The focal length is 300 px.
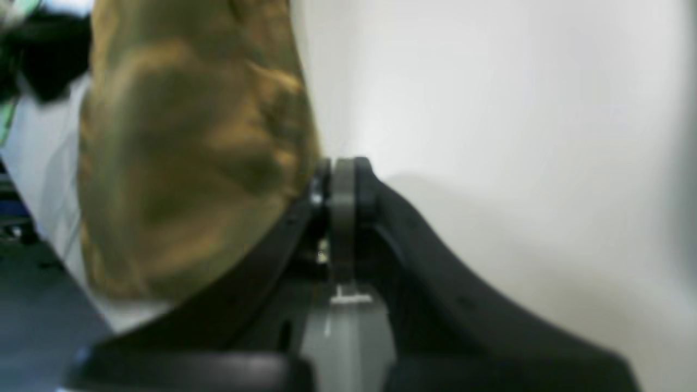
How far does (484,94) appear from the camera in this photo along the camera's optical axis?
0.108m

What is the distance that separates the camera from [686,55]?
0.081 metres

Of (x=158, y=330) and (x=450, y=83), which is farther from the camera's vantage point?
(x=450, y=83)

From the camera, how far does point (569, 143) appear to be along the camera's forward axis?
9.4 cm

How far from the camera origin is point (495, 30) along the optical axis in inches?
4.22

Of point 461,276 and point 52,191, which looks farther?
point 52,191

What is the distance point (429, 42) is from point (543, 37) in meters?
0.040

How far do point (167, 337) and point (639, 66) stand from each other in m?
0.136

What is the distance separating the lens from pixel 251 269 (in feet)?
0.222

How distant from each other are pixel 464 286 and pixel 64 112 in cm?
46.5

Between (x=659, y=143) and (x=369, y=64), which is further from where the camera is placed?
(x=369, y=64)

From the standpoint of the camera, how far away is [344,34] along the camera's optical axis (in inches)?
5.54

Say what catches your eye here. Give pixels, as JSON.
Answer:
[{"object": "blurred cloth", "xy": [179, 152]}]

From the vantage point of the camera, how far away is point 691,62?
8.1 centimetres

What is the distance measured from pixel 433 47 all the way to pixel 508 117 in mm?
42

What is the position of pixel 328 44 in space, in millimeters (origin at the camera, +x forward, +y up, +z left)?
(145, 74, 10)

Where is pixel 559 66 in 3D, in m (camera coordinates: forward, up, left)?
(0.097, 0.043, -0.069)

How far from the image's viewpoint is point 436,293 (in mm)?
59
